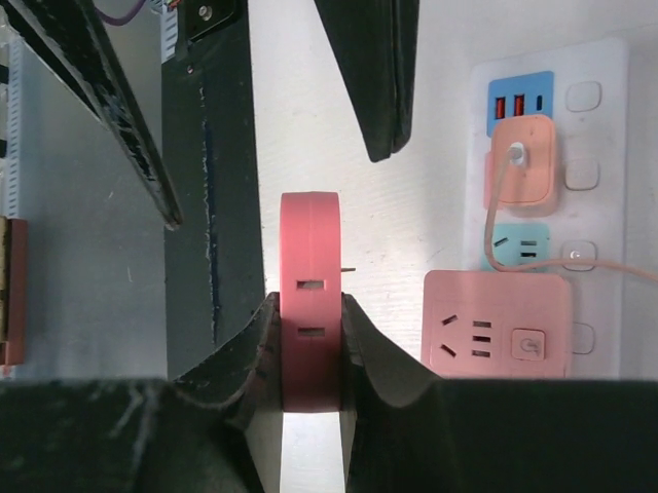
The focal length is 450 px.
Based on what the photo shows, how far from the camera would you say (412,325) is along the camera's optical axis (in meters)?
0.297

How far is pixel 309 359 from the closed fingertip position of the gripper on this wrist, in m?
0.029

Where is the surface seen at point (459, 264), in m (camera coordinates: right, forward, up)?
(0.082, 0.284, -0.011)

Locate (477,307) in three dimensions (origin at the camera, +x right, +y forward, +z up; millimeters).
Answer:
(63, 191, -26)

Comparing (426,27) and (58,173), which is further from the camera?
(58,173)

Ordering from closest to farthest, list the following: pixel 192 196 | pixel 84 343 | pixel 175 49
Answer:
pixel 192 196 → pixel 175 49 → pixel 84 343

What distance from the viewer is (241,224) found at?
0.387 metres

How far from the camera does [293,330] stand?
0.404ft

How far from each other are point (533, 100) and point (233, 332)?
0.930ft

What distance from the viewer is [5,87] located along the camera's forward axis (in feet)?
2.204

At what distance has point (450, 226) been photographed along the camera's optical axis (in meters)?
0.290

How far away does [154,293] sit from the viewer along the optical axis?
44.2 cm

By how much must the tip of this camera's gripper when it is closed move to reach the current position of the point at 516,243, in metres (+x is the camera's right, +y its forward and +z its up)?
(0.105, 0.090, 0.020)

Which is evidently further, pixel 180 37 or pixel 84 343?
pixel 84 343

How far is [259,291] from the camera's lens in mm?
370

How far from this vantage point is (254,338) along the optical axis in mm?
101

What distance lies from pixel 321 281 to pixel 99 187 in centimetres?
47.6

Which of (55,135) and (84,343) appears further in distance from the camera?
(55,135)

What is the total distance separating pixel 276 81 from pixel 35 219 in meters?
0.426

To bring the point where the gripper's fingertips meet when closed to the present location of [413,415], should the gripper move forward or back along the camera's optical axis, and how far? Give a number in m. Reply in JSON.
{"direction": "back", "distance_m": 0.103}

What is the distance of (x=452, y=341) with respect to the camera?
19.6 centimetres

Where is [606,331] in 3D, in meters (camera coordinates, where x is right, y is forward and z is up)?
(0.134, 0.216, -0.041)

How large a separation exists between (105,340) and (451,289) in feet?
1.389

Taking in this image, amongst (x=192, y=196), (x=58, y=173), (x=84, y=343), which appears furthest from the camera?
(x=58, y=173)

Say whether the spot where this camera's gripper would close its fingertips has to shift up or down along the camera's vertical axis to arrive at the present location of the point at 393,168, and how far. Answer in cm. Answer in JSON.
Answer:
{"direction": "up", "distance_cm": 7.4}

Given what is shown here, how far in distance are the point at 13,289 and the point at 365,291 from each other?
510 millimetres

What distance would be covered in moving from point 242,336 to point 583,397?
0.081 m
